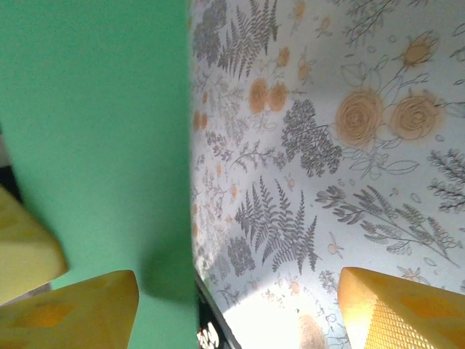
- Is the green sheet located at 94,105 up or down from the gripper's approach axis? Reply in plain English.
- In the end effector's frame, pointing straight at the green sheet located at 94,105 requires the gripper to move up.
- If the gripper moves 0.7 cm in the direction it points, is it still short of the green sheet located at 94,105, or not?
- yes
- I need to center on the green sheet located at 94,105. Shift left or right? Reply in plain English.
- Relative to the gripper, the green sheet located at 94,105 is on the left.
